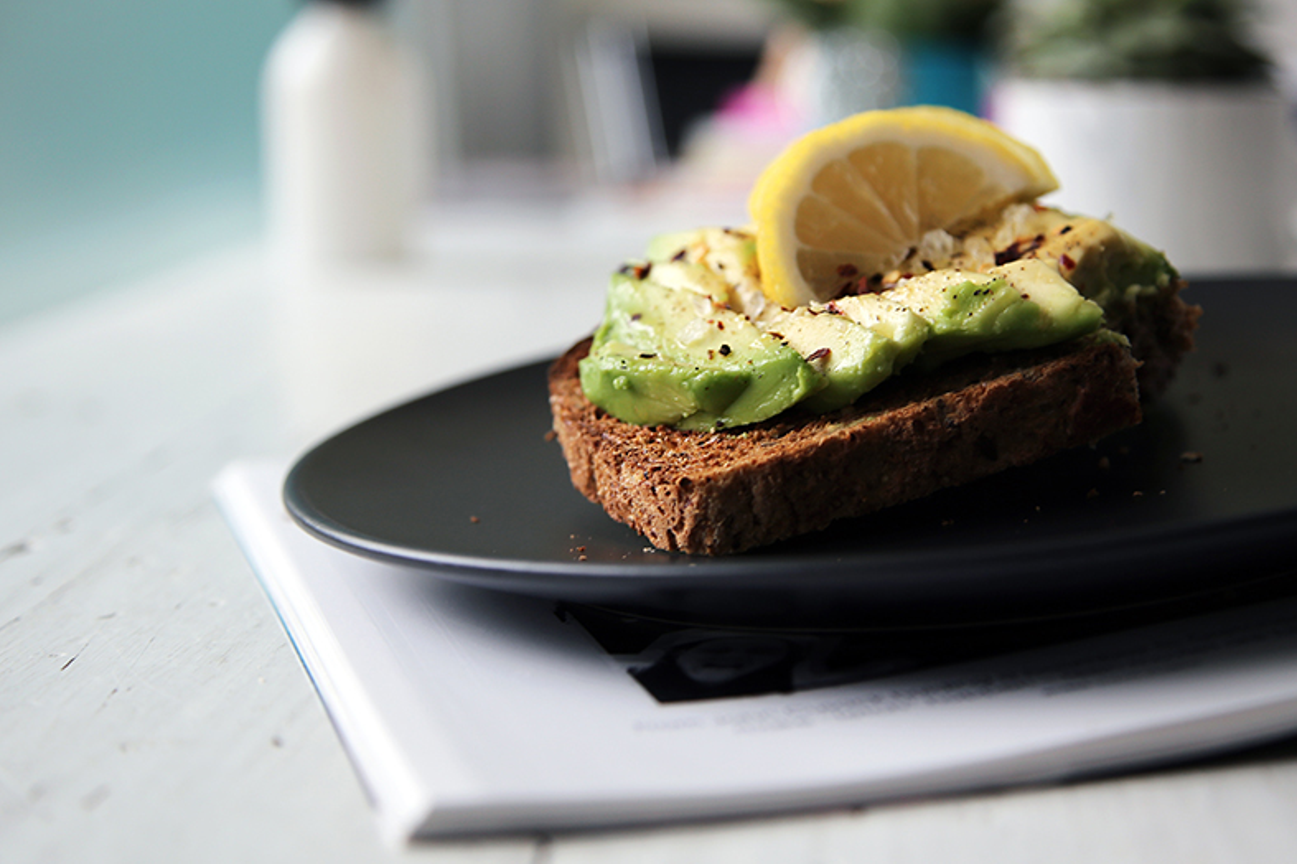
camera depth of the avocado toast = 0.31 m
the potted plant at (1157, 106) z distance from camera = 0.59 m
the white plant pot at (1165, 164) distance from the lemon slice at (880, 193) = 0.26 m
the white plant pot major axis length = 0.11 m
